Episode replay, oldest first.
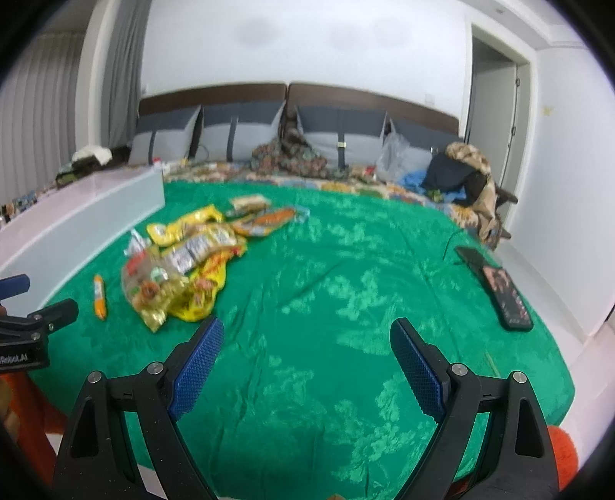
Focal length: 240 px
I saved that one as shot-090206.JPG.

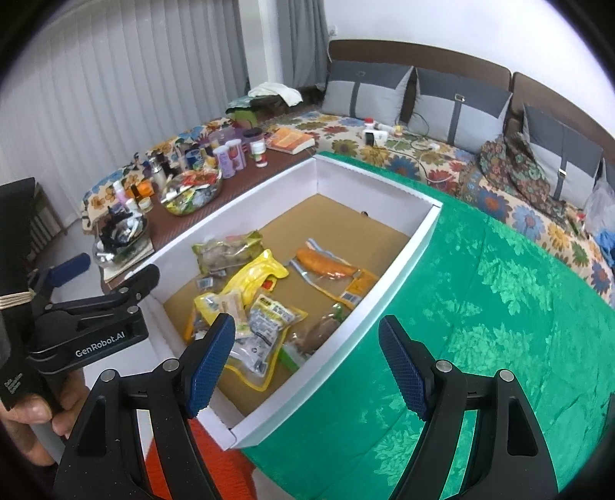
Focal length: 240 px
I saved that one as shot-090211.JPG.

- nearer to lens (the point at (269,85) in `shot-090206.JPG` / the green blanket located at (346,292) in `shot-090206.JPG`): green blanket located at (346,292) in `shot-090206.JPG`
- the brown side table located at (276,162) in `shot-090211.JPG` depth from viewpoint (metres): 0.889
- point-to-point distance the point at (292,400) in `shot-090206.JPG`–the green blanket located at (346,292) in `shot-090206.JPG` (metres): 0.169
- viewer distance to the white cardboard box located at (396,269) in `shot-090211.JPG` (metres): 0.285
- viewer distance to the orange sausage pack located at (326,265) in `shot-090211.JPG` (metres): 0.388
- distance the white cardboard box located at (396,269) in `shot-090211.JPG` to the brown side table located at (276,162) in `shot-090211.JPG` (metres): 0.751
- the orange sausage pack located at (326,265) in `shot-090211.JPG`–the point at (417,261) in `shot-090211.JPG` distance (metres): 0.181
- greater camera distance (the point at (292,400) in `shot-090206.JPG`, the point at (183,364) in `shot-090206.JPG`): point at (292,400) in `shot-090206.JPG`
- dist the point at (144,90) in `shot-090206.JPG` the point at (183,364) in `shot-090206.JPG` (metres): 2.312
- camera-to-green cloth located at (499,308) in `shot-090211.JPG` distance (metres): 0.324
